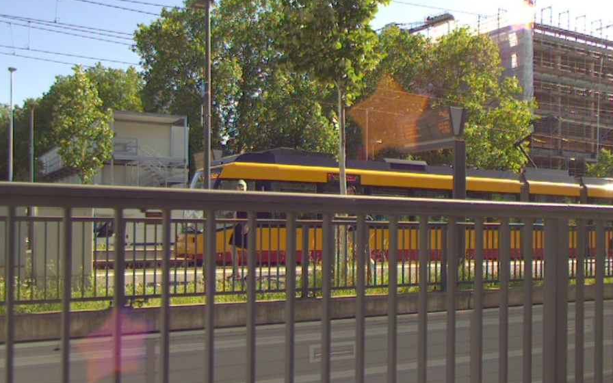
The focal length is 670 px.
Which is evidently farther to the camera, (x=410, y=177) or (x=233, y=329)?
(x=410, y=177)

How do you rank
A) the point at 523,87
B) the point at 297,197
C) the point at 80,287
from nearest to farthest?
the point at 297,197, the point at 80,287, the point at 523,87

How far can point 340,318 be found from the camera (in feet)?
29.3

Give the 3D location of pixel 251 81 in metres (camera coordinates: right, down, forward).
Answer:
(-4.68, -8.96, 57.26)

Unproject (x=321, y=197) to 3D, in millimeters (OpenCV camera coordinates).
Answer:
(42, 16, 1936)

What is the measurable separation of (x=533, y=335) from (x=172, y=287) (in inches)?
227

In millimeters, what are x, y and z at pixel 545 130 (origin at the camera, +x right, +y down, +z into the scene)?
(23171, -5593, 66434)

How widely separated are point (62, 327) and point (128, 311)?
0.73m

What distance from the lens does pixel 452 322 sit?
392 inches

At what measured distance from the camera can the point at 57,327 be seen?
7.02 m

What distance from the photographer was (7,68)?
37967 mm

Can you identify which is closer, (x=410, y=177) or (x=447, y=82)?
(x=410, y=177)

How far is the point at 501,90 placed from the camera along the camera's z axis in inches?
2274

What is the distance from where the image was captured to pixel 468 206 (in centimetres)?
245

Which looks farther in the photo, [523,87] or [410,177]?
[523,87]

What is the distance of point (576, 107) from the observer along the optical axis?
70.5 meters

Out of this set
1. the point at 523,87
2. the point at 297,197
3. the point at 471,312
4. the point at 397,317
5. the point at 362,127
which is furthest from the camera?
the point at 523,87

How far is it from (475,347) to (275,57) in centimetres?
534

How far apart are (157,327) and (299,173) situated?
12.6m

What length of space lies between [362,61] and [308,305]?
4.38m

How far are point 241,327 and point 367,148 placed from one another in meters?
44.7

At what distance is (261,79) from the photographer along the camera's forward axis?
2287 inches

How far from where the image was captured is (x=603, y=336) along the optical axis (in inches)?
471
